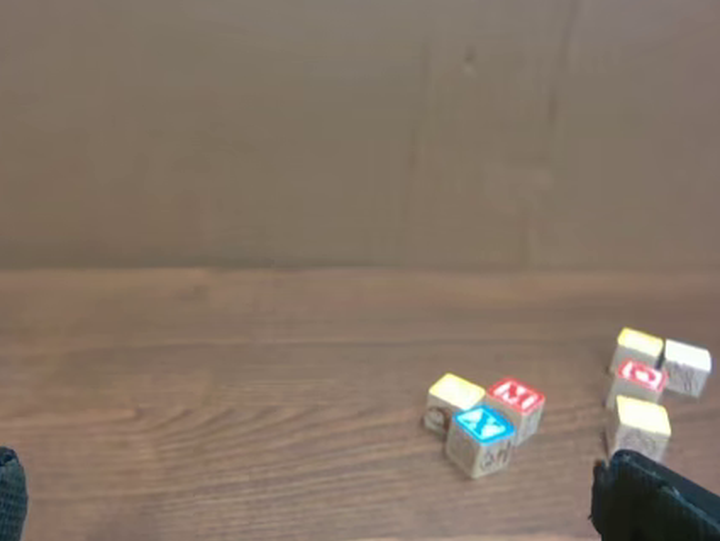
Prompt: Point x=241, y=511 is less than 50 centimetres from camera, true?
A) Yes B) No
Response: A) Yes

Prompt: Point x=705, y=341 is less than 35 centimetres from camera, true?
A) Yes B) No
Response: B) No

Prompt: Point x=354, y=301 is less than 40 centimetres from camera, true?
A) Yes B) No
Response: B) No

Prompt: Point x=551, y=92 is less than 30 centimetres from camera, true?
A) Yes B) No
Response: B) No

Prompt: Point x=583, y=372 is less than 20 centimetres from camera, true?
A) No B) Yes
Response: A) No

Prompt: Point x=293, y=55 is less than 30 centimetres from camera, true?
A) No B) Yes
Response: A) No

